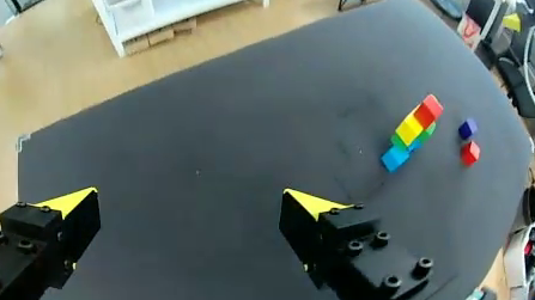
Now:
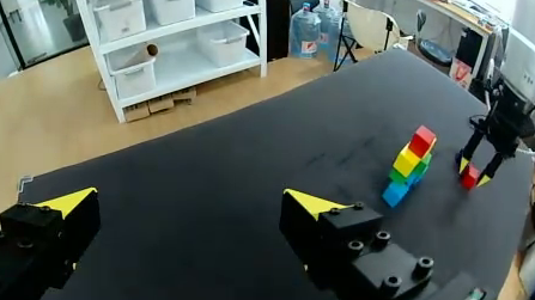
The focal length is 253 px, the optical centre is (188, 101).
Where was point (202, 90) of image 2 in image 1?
[203, 20]
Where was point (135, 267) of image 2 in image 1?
[136, 223]
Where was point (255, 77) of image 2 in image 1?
[258, 6]
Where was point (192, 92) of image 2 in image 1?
[192, 22]
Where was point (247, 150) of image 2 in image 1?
[246, 97]
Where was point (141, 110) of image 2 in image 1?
[141, 43]
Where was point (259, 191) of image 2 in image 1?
[257, 144]
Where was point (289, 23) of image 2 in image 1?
out of view
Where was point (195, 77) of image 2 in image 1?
[195, 6]
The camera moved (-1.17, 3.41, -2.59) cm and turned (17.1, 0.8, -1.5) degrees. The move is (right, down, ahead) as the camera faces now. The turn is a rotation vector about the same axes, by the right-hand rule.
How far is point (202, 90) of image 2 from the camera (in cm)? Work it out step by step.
Match in image 1: (203, 20)
Lens distortion: small
Corrected for the turn = (203, 20) rotated by (-17.1, -0.8, 1.5) degrees = (200, 98)
Disparity in y = 98 − 90 = 8 px, too small to triangulate
Estimated depth ≈ 186.0 cm
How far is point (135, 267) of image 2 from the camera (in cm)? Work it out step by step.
Match in image 1: (136, 223)
Lens distortion: too large to triangulate
Estimated depth ≈ 27.8 cm
